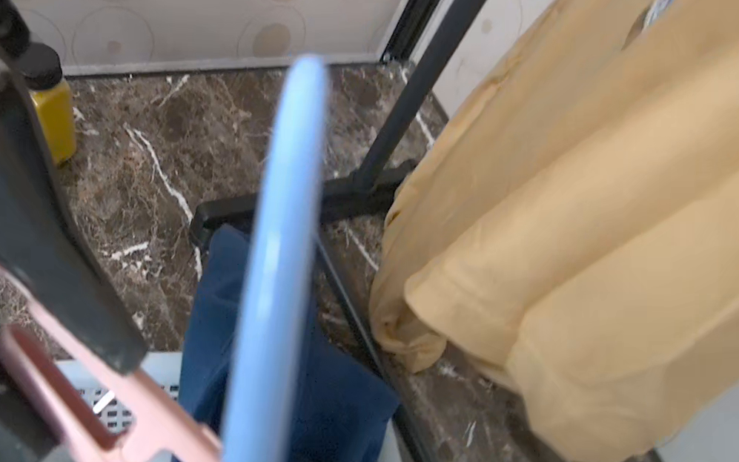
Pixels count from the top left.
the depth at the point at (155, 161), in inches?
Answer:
20.2 in
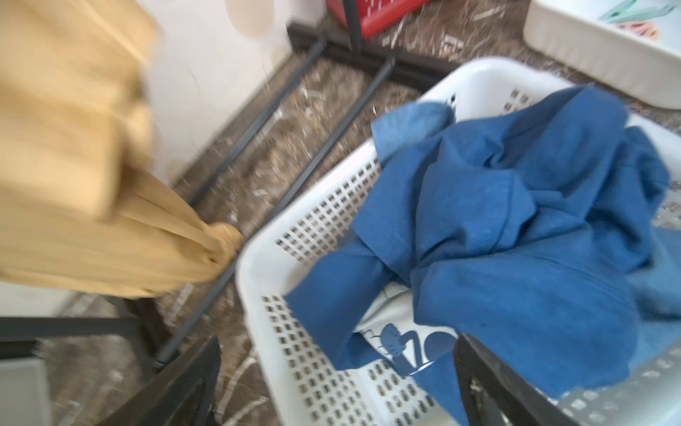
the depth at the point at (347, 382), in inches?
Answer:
9.7 in
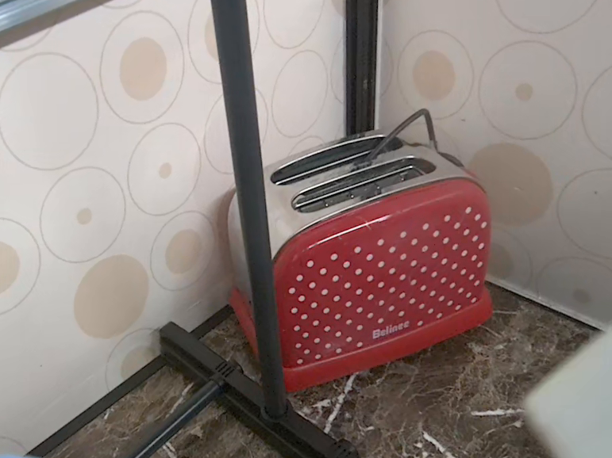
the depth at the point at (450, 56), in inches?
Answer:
28.7 in
